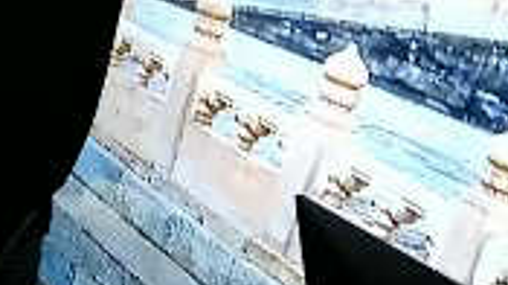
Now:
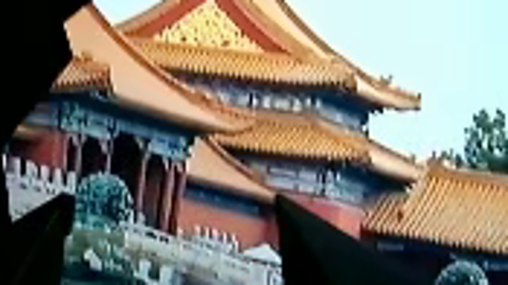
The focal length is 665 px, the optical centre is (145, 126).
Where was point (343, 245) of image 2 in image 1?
on the gripper
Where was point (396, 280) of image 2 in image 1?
on the gripper
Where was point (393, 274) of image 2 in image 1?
on the gripper
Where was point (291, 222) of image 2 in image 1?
on the gripper
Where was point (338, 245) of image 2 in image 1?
on the gripper
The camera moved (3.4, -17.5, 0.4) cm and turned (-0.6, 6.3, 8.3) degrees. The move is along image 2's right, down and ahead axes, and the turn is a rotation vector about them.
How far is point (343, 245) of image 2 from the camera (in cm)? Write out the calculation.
In image 1: it moves with the camera, so can't triangulate
Estimated depth ≈ 13.5 cm
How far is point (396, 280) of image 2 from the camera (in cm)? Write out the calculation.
In image 1: it moves with the camera, so can't triangulate
Estimated depth ≈ 11.9 cm
